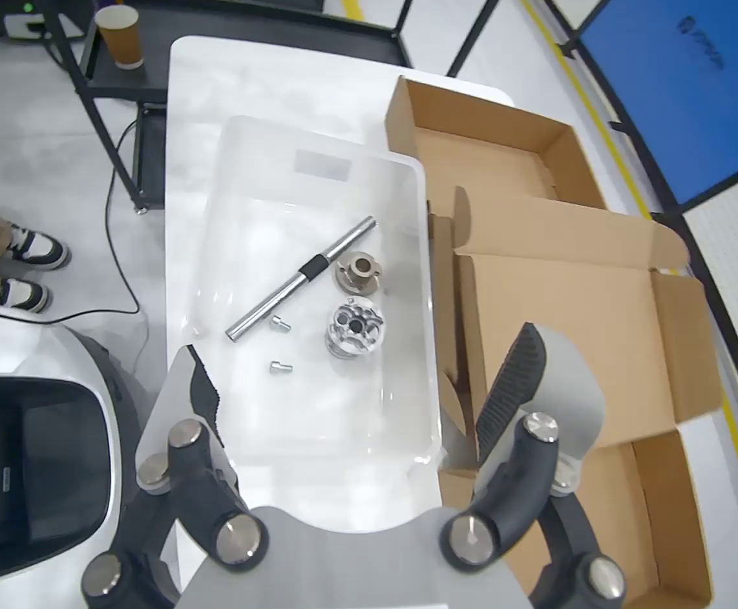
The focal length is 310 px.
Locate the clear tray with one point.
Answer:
(236, 165)

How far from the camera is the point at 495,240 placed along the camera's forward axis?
0.307m

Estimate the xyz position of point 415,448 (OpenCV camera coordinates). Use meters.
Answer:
(0.039, 0.125, 0.262)

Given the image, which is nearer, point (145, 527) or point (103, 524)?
point (145, 527)

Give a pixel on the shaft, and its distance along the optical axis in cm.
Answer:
[300,276], 34.1 cm

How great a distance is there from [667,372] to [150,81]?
978 millimetres

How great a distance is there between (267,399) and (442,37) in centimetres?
224.9

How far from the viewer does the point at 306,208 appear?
0.379 m

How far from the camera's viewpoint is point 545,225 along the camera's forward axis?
329 millimetres

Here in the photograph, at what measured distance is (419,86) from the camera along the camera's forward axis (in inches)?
17.90

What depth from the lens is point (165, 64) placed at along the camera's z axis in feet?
1.999

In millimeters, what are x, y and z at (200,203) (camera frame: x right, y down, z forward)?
(-189, -111, 344)

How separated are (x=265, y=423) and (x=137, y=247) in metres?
0.934

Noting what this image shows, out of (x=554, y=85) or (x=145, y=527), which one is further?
(x=554, y=85)

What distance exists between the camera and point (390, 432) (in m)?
0.316

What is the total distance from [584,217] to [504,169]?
0.210 m

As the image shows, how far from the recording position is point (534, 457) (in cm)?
6.8

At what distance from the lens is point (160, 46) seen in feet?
2.048

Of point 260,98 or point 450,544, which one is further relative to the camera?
point 260,98
